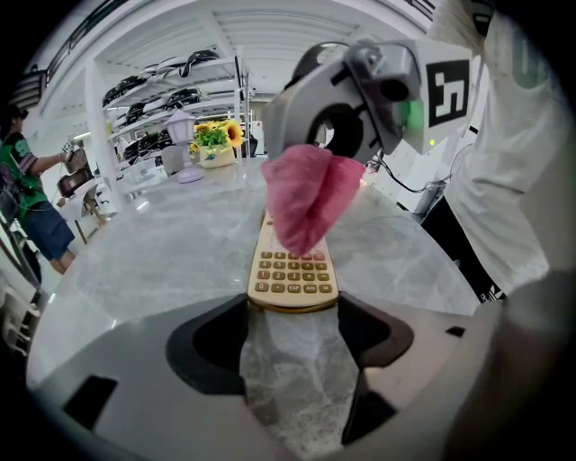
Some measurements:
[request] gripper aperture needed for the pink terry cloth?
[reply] about 2.7 in
